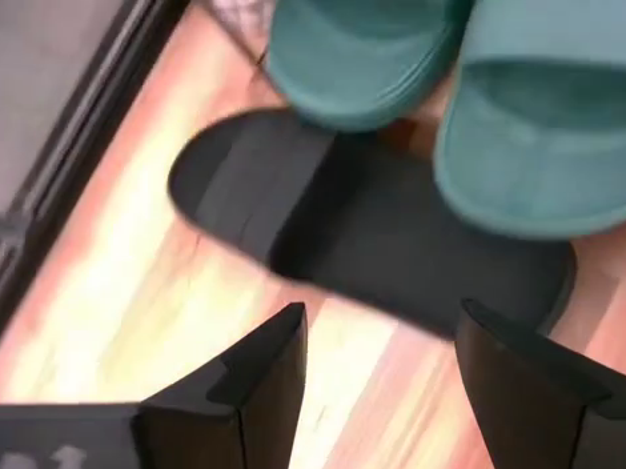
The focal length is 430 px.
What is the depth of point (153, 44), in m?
0.341
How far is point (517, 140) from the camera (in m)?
0.176
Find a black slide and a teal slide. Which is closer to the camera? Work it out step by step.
Black slide: at (321, 201), depth ≈ 21.8 cm
Teal slide: at (602, 87), depth ≈ 16.2 cm
Comparison: 16.2 < 21.8
Closer: teal slide
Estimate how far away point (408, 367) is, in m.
0.230
